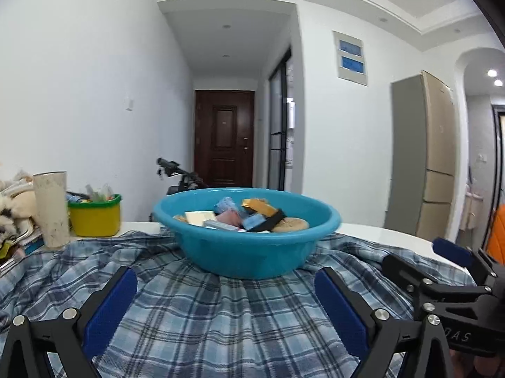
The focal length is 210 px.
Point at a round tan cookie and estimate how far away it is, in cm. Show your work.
Position in the image: (291, 224)
Opposite edges: (276, 225), (309, 225)
Span in the image = 309 - 276 = 33 px
Actual span ~ 6.3 cm
Depth = focal length * actual span / span in the image = 210 * 6.3 / 33 = 40.1 cm
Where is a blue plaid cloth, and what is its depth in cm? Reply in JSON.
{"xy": [212, 337], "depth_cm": 19.9}
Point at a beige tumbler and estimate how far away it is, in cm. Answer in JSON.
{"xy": [51, 209], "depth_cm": 32.8}
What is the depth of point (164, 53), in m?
1.721
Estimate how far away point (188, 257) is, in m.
0.342
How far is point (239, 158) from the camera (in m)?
4.157
